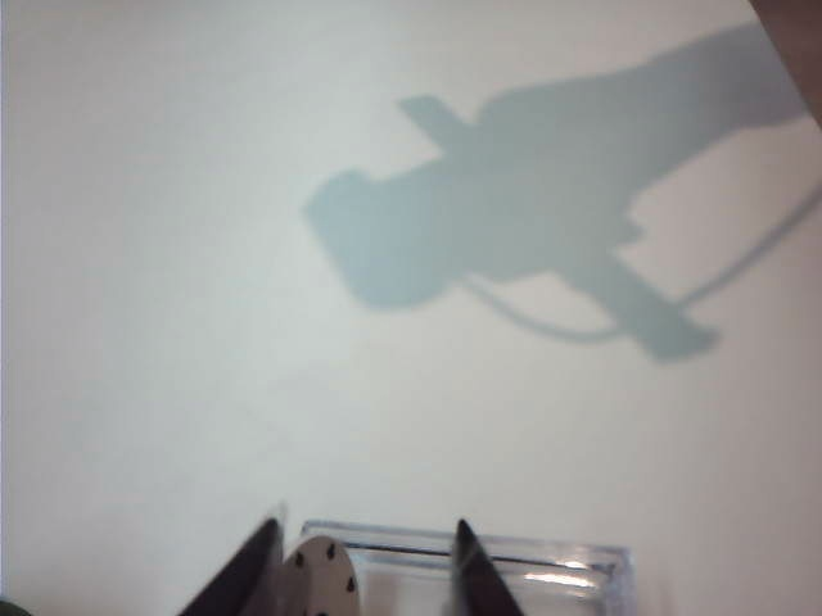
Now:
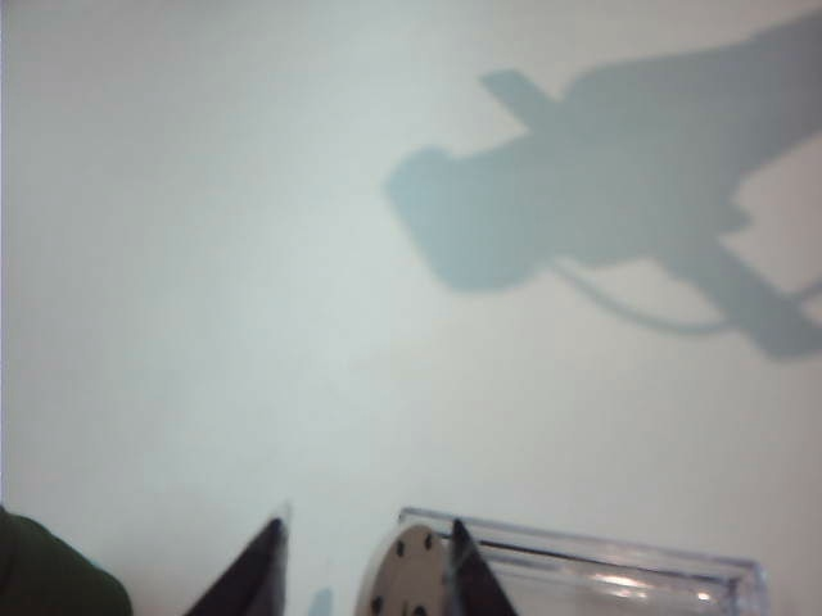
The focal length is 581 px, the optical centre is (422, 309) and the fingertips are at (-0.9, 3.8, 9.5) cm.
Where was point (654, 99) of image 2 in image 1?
[560, 121]
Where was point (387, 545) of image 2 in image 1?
[287, 557]
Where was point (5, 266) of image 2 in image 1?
out of view
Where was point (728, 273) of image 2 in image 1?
[621, 284]
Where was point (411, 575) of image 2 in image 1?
[312, 584]
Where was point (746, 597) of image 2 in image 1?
[618, 581]
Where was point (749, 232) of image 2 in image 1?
[642, 244]
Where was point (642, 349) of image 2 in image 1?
[543, 358]
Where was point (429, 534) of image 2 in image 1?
[332, 544]
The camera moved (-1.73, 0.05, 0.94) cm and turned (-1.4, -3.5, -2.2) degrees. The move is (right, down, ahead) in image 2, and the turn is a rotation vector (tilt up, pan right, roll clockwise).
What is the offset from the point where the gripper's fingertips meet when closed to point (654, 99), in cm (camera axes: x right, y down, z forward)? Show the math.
Same point in image 1: (560, 121)
Lens distortion: small
Corrected for the turn = (560, 121) rotated by (1.4, 3.5, 2.2) degrees = (607, 108)
Parallax in x = 607 - 654 = -47 px
Pixels from centre = 607 - 422 = 185 px
Depth = (focal length * move right - pixels from centre * move ahead) / parallax = (581 * (-1.73) - 185 * 0.94) / (-47) = (-1005.13 - 173.9) / (-47) = -1179.03 / (-47) = 25.1 cm
Right of the camera = (x - centre x) * depth / focal length = (654 - 422) * 25.1 / 581 = 10.0 cm
Down from the camera = (y - centre y) * depth / focal length = (99 - 309) * 25.1 / 581 = -9.1 cm
From the fingertips = (right, down, depth) - fingertips = (10.0, -9.1, 25.1) - (-0.9, 3.8, 9.5) = (10.9, -12.9, 15.6) cm
Is that point where the fingertips would close? no
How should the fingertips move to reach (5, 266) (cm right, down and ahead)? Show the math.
Same point in image 1: out of view, so can't triangulate
Depth ≈ 25.2 cm
Right of the camera ≈ -17.9 cm
Down from the camera ≈ -1.9 cm
From the fingertips = (right, down, depth) - fingertips = (-17.9, -1.9, 25.2) - (-0.9, 3.8, 9.5) = (-17.0, -5.7, 15.7) cm
Is that point where the fingertips would close? no
